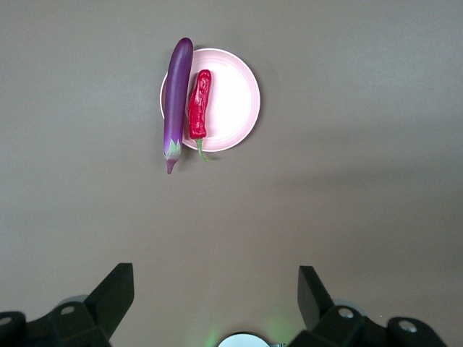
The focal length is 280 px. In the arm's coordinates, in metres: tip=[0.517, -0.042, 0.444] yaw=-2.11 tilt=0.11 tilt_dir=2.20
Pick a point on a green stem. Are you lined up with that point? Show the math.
Green stem: at (198, 140)
Spot straight below the gripper: (238, 166)
Offset right in the picture ≈ -0.078 m
Offset up in the picture ≈ 0.058 m
Picture right, in the arm's axes = (cos(yaw), sin(yaw)) = (cos(-2.11), sin(-2.11)) = (-0.513, -0.858)
Picture up, in the arm's axes = (-sin(yaw), cos(yaw)) = (0.858, -0.513)
Move = offset right × picture right + offset up × picture up = -0.078 × (-0.513, -0.858) + 0.058 × (0.858, -0.513) = (0.090, 0.037) m
New position = tip + move = (0.517, -0.042) + (0.090, 0.037) = (0.607, -0.005) m
Length of the move = √(0.090² + 0.037²) = 0.097 m
Lined up (within 0.02 m)? 0.097 ≥ 0.02, so no
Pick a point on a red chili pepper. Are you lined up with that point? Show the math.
Red chili pepper: at (200, 95)
Spot straight below the gripper: (238, 166)
Offset right in the picture ≈ -0.069 m
Offset up in the picture ≈ 0.145 m
Picture right, in the arm's axes = (cos(yaw), sin(yaw)) = (cos(-2.11), sin(-2.11)) = (-0.513, -0.858)
Picture up, in the arm's axes = (-sin(yaw), cos(yaw)) = (0.858, -0.513)
Move = offset right × picture right + offset up × picture up = -0.069 × (-0.513, -0.858) + 0.145 × (0.858, -0.513) = (0.160, -0.015) m
New position = tip + move = (0.517, -0.042) + (0.160, -0.015) = (0.677, -0.057) m
Length of the move = √(0.160² + (-0.015)²) = 0.161 m
Lined up (within 0.02 m)? 0.161 ≥ 0.02, so no
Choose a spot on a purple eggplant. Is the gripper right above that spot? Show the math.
Purple eggplant: at (179, 70)
Spot straight below the gripper: (238, 166)
Offset right in the picture ≈ -0.101 m
Offset up in the picture ≈ 0.187 m
Picture right, in the arm's axes = (cos(yaw), sin(yaw)) = (cos(-2.11), sin(-2.11)) = (-0.513, -0.858)
Picture up, in the arm's axes = (-sin(yaw), cos(yaw)) = (0.858, -0.513)
Move = offset right × picture right + offset up × picture up = -0.101 × (-0.513, -0.858) + 0.187 × (0.858, -0.513) = (0.212, -0.009) m
New position = tip + move = (0.517, -0.042) + (0.212, -0.009) = (0.729, -0.051) m
Length of the move = √(0.212² + (-0.009)²) = 0.212 m
Lined up (within 0.02 m)? 0.212 ≥ 0.02, so no
